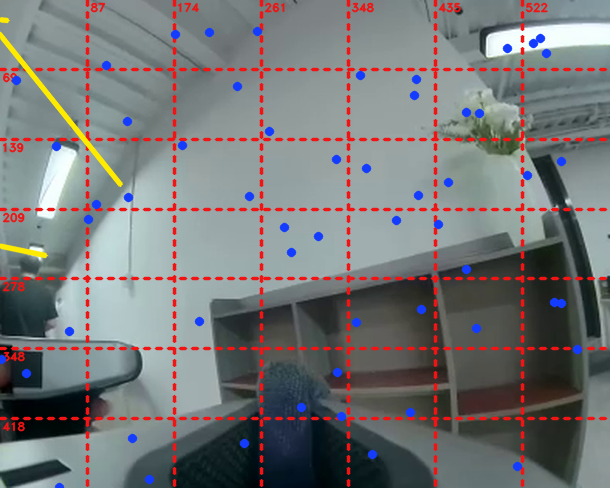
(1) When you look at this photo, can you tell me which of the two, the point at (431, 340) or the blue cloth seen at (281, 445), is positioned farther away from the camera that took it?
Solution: point at (431, 340)
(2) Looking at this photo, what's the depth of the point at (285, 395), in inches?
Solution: 3
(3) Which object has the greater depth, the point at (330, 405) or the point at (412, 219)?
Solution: point at (412, 219)
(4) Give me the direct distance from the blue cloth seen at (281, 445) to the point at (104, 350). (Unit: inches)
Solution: 5
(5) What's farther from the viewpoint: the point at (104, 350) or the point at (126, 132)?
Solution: point at (126, 132)
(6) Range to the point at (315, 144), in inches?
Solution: 30
